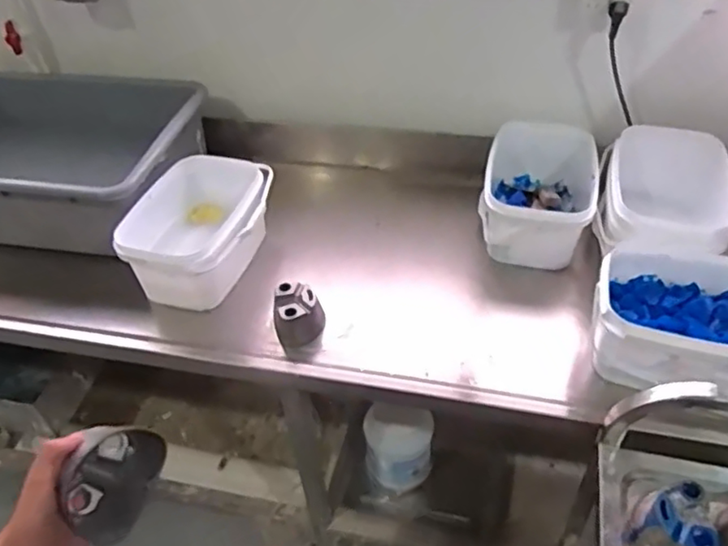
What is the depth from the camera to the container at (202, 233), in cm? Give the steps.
Opposite edges: (112, 235), (265, 235)
Real size parallel to the image plane ~ 28.2 cm
Apparent size = 265 - 112 = 153 px
Focal length ~ 630 px
Depth = focal length * real size / apparent size = 630 * 28.2 / 153 = 116.1 cm
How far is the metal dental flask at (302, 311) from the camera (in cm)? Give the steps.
Opposite edges: (298, 282), (298, 347)
Real size parallel to the image plane ~ 11.1 cm
Apparent size = 347 - 282 = 65 px
Depth = focal length * real size / apparent size = 630 * 11.1 / 65 = 107.6 cm
